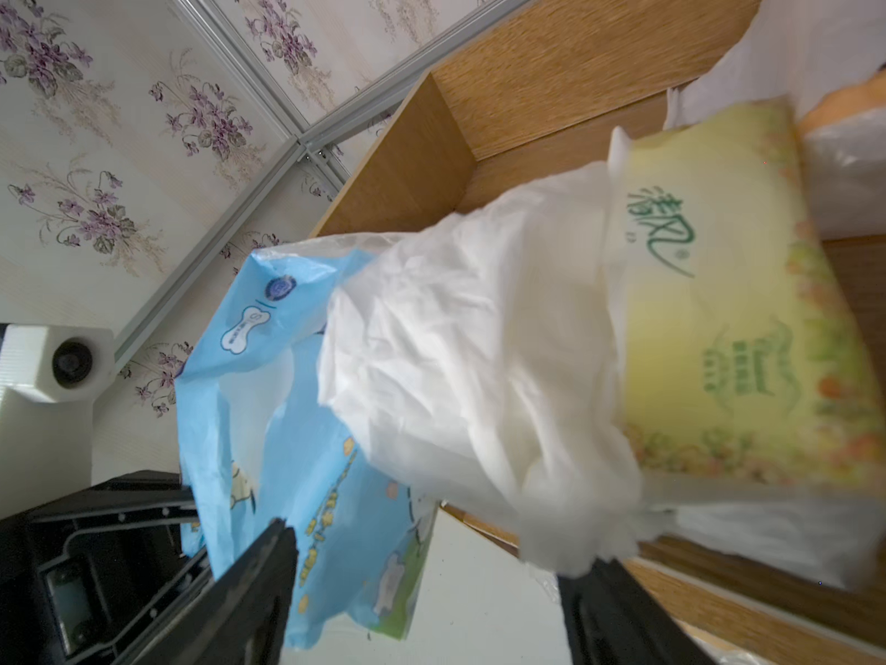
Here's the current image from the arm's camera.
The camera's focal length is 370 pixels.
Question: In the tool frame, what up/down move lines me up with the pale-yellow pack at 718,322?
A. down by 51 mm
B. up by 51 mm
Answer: B

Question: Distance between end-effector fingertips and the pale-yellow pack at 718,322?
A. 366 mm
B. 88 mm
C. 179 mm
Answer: B

